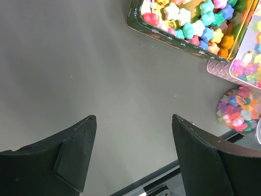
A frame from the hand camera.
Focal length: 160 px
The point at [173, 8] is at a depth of 9 in.
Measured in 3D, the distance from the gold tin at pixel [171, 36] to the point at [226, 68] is 5 in.
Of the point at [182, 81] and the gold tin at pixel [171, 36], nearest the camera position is the gold tin at pixel [171, 36].
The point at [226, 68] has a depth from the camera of 10 in.
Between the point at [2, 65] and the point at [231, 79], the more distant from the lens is the point at [231, 79].
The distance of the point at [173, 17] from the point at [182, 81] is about 4 in.
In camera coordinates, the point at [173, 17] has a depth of 9 in.
